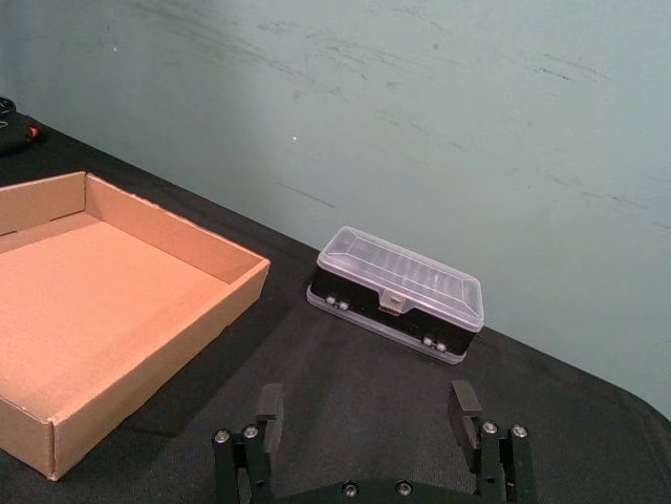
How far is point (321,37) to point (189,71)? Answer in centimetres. It comes to 26.3 cm.
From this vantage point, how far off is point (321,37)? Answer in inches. 25.5 in.
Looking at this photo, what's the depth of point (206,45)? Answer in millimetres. The depth is 717 mm.
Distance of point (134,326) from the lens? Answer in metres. 0.289 m.
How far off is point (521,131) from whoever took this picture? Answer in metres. 0.598 m, roughly.
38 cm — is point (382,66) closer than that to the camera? No
